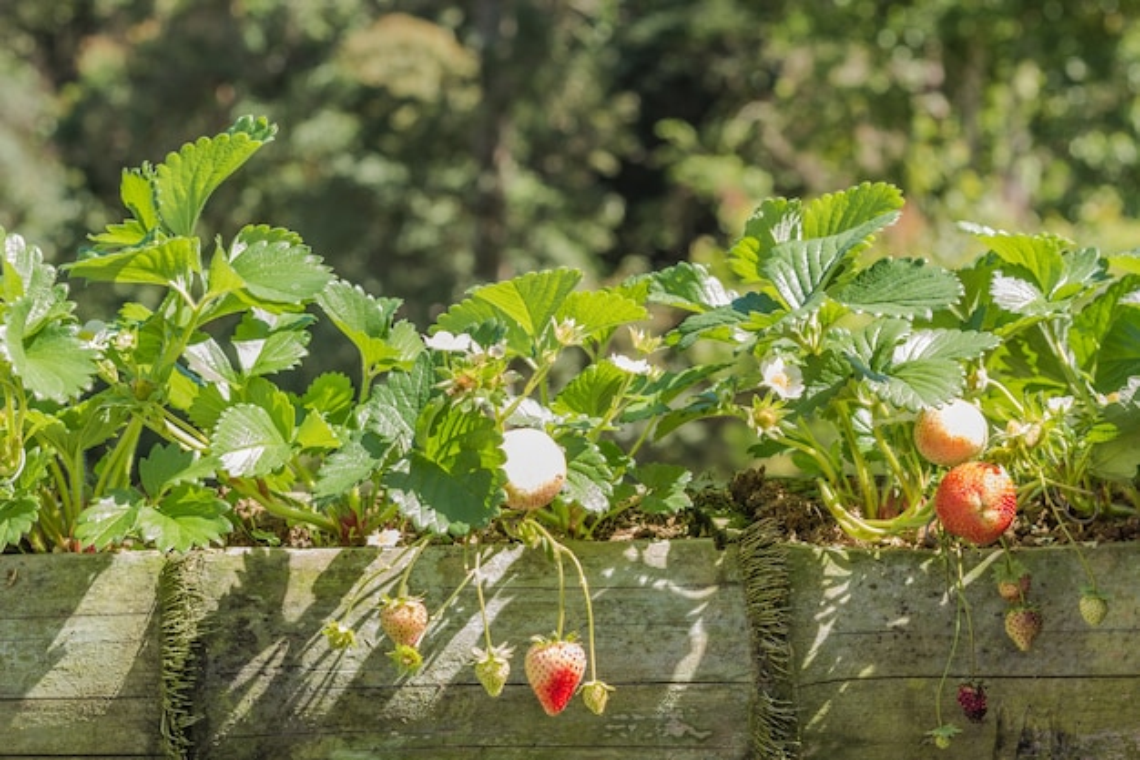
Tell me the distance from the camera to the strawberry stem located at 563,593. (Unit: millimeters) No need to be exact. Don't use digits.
nine hundred fifty millimetres
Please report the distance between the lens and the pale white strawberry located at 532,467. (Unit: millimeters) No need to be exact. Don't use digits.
nine hundred twenty-five millimetres
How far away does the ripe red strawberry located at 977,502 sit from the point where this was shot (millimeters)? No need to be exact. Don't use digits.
nine hundred thirty-one millimetres
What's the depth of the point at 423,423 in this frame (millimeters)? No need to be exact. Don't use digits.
nine hundred twenty-four millimetres
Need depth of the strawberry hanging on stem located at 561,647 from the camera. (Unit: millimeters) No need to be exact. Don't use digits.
nine hundred sixteen millimetres
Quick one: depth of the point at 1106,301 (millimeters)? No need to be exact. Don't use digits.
one thousand five millimetres
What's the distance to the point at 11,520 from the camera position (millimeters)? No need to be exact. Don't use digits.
nine hundred twenty-one millimetres
